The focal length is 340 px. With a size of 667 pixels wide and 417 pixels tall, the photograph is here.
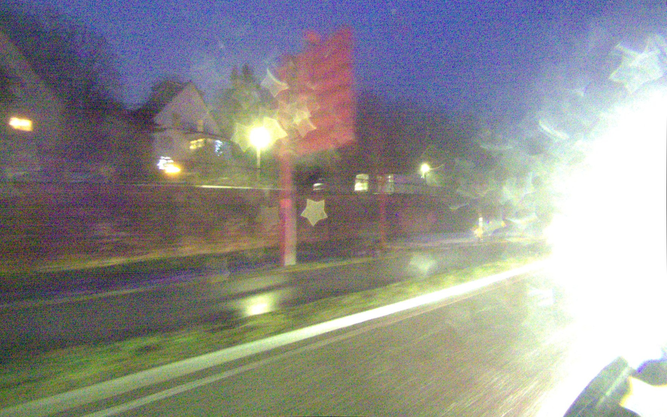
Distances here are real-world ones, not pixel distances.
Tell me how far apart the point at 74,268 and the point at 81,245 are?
0.68 meters

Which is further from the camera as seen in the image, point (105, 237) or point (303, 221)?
point (303, 221)

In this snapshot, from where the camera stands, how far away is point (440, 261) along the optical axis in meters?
9.58

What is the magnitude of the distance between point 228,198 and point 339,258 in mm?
6368

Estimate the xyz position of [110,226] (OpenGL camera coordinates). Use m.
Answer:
(-6.90, -0.67, -10.91)

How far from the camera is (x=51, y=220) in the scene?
969cm

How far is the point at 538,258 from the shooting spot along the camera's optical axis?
998 cm

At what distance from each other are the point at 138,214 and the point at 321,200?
34.2 feet

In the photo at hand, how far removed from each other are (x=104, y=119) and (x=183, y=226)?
62.2ft

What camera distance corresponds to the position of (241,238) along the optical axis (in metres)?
15.1

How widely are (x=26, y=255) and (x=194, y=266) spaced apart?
418 cm

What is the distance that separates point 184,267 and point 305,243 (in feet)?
28.4

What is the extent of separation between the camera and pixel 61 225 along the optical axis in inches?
389

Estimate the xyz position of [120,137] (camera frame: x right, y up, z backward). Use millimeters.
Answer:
(-15278, 4699, -25211)

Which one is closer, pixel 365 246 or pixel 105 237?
pixel 105 237

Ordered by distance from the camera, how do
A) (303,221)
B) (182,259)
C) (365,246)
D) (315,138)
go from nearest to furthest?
(315,138)
(182,259)
(365,246)
(303,221)

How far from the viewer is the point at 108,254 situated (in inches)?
423

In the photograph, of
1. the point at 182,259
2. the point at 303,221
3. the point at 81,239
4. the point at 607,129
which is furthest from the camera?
the point at 607,129

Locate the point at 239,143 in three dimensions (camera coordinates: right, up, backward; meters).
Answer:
(-9.47, 6.23, -36.61)

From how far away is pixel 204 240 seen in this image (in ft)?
44.6

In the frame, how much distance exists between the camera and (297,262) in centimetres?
992

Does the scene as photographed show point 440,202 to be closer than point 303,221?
No

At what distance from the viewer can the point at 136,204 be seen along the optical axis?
38.2ft
